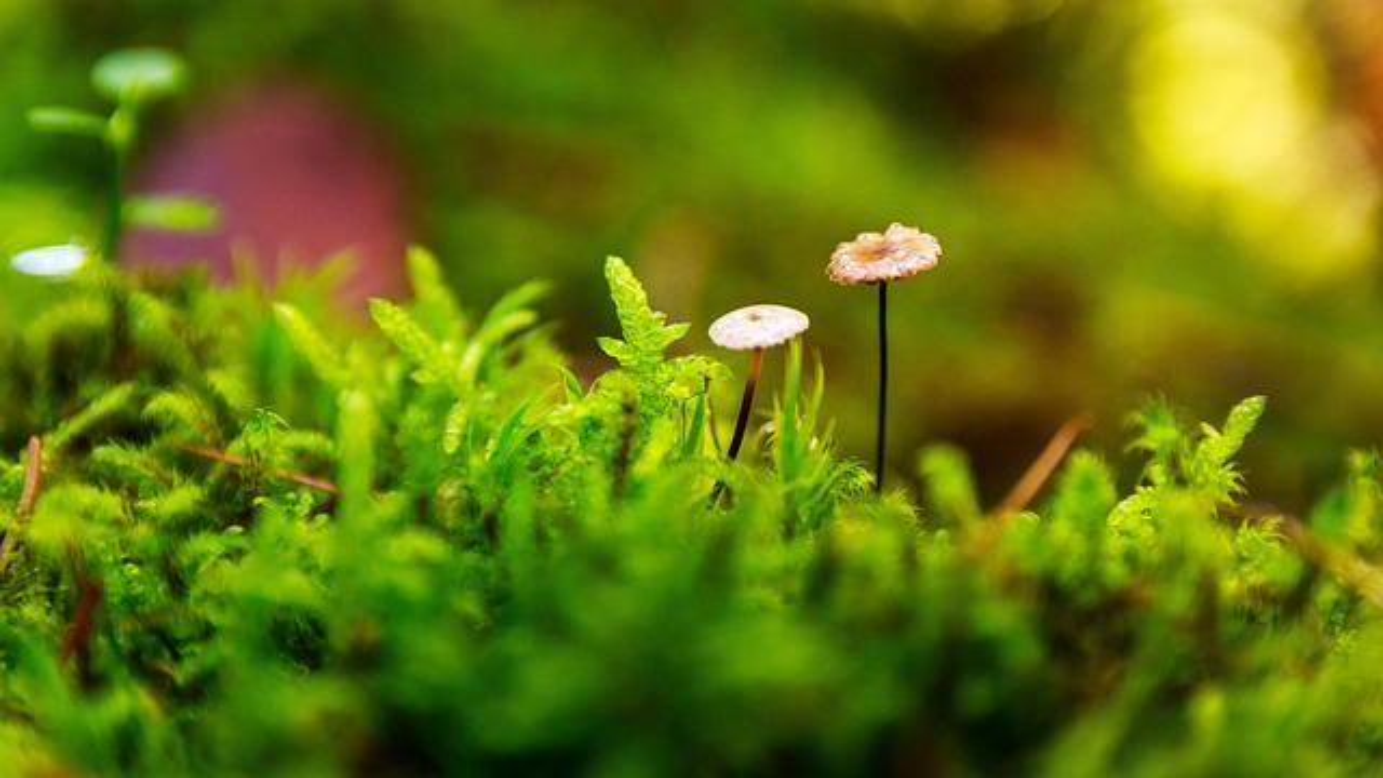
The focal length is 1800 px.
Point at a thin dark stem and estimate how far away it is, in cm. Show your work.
Location: (882, 392)
Opposite edges: (878, 493), (884, 282)
Size in pixels = √((884 - 878)² + (493 - 282)²) = 211 px
True size ≈ 1.9 cm
Depth = focal length × true size / size in pixels = 1800 × 1.9 / 211 = 16.2 cm
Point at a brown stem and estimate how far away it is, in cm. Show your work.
Location: (746, 405)
Opposite edges: (731, 461), (759, 349)
Size in pixels = √((759 - 731)² + (461 - 349)²) = 115 px
True size ≈ 1.0 cm
Depth = focal length × true size / size in pixels = 1800 × 1.0 / 115 = 15.7 cm
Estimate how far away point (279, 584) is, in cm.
13.2
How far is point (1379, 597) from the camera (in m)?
0.143
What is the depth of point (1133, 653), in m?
0.128
